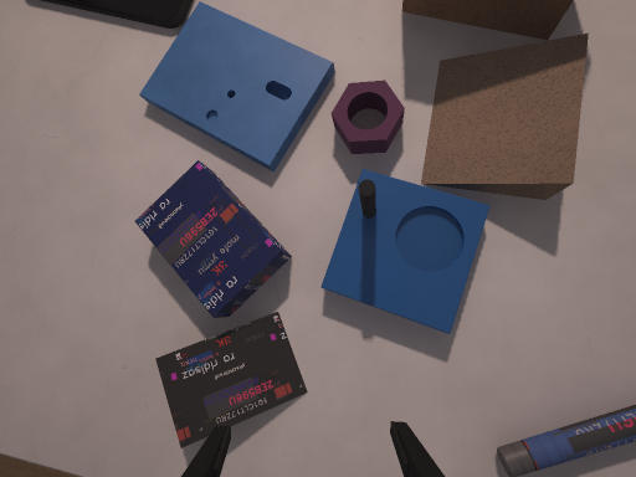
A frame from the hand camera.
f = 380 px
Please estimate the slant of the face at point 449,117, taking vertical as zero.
66°
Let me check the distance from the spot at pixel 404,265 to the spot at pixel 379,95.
4.1 in
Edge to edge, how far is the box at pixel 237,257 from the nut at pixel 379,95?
2.9 in
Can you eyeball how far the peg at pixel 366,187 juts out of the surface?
1.9 in
